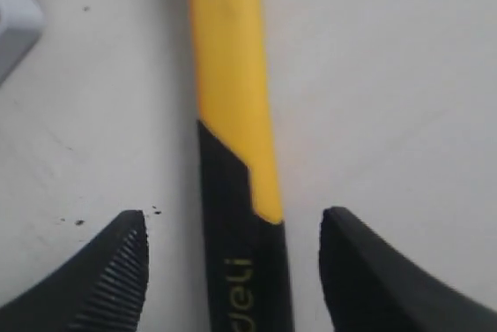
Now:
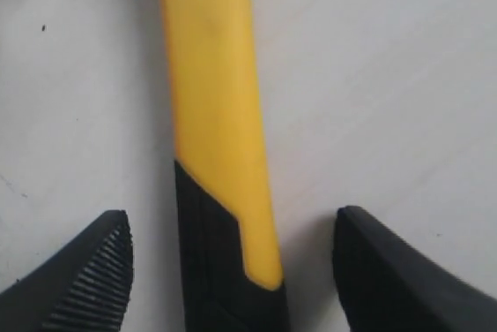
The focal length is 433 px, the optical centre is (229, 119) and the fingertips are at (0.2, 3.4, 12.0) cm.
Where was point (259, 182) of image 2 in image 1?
[266, 140]
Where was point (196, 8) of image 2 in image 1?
out of view
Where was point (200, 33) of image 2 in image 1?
[219, 16]
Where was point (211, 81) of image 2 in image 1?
[228, 55]
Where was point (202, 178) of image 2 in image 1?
[220, 134]
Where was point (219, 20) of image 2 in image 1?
[234, 6]
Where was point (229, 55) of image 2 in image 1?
[242, 34]
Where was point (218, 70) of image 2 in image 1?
[233, 46]
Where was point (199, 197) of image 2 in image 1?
[219, 149]
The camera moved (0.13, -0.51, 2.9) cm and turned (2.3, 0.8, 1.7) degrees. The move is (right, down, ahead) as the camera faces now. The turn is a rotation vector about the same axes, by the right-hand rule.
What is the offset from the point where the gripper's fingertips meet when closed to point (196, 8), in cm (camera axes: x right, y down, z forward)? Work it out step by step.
In image 1: out of view, so can't triangulate
Depth by eye ~ 11.2 cm
Right of the camera = (x - centre x) * depth / focal length = (196 - 229) * 11.2 / 433 = -0.9 cm
Down from the camera = (y - centre y) * depth / focal length = (8 - 119) * 11.2 / 433 = -2.9 cm
Offset = (right, down, depth) - fingertips = (-0.9, -2.9, 11.2) - (0.2, 3.4, 12.0) = (-1.1, -6.3, -0.8) cm
Between the fingers? no
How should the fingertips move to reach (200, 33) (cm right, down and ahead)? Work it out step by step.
In image 1: (219, 16)
Lens distortion: small
Corrected for the turn = (219, 16) rotated by (-2.3, -0.8, -1.7) degrees = (210, 35)
Shift in x = 210 - 200 = 10 px
Pixels from centre = 210 - 229 = -19 px
Depth = (focal length * move right - pixels from centre * move ahead) / shift = (433 * 0.13 - (-19) * 2.9) / 10 = (56.29 - (-55.1)) / 10 = 111.39 / 10 = 11.1 cm
Right of the camera = (x - centre x) * depth / focal length = (200 - 229) * 11.1 / 433 = -0.7 cm
Down from the camera = (y - centre y) * depth / focal length = (33 - 119) * 11.1 / 433 = -2.2 cm
Offset = (right, down, depth) - fingertips = (-0.7, -2.2, 11.1) - (0.2, 3.4, 12.0) = (-0.9, -5.6, -0.9) cm
Between the fingers? no
